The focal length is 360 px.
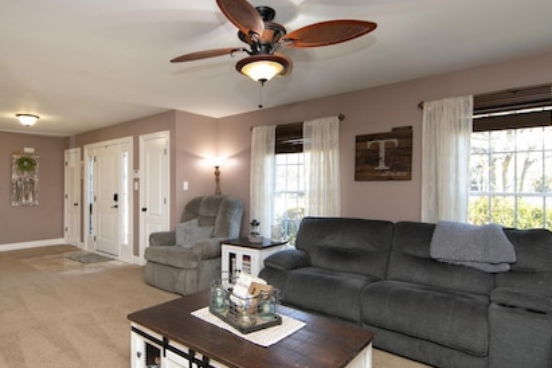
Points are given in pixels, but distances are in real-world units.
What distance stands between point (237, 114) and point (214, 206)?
142cm

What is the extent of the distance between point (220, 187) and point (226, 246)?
4.94 feet

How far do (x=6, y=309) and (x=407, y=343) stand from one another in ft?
12.2

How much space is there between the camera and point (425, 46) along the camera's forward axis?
2.98 meters

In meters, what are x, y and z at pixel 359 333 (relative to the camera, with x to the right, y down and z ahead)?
(0.45, 0.85, 2.10)

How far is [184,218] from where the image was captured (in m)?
4.96

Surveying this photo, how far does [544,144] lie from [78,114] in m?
5.62

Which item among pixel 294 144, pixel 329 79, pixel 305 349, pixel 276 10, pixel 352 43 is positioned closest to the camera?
pixel 305 349

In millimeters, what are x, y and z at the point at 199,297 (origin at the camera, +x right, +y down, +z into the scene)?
(-573, 830, 2566)

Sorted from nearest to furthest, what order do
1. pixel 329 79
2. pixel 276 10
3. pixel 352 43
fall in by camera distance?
pixel 276 10, pixel 352 43, pixel 329 79

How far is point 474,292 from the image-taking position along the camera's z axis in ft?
9.68

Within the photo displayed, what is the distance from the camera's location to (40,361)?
2390 mm

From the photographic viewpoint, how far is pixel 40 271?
4.77m

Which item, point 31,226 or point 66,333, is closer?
point 66,333

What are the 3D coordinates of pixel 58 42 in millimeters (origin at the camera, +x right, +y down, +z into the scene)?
(-1671, -1083, 2557)

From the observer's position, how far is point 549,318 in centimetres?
240

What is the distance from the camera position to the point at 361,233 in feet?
11.9

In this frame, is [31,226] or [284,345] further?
[31,226]

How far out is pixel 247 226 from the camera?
16.7ft

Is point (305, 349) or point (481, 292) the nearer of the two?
point (305, 349)

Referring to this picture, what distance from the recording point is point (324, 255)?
145 inches

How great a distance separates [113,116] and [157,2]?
374cm

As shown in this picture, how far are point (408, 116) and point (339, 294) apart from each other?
200 cm
